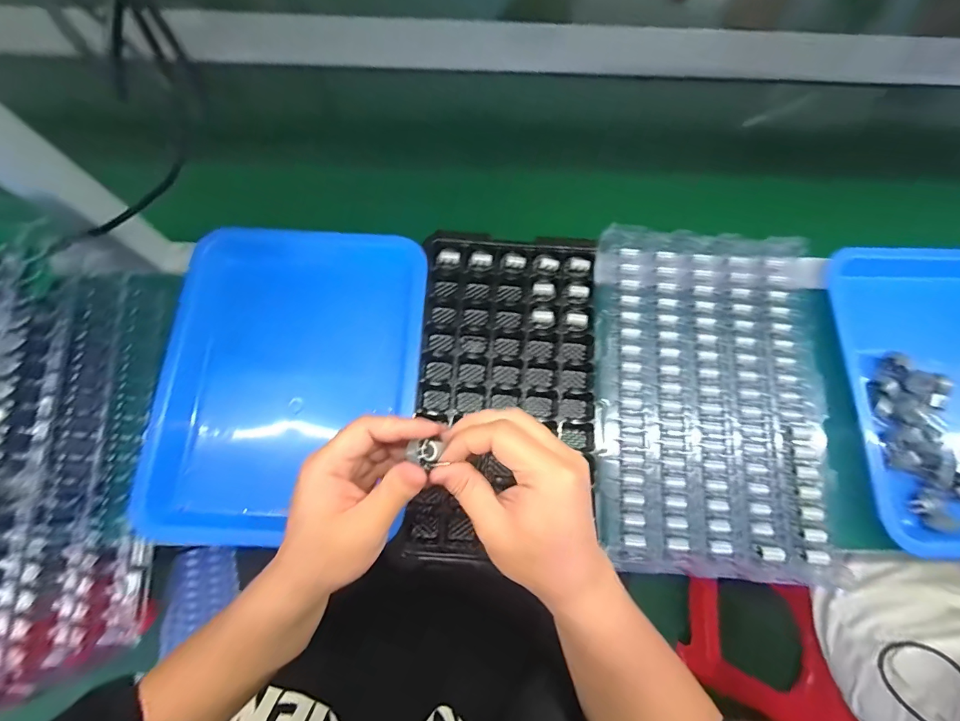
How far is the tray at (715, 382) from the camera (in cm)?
46.2
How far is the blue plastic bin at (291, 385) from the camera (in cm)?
46.5
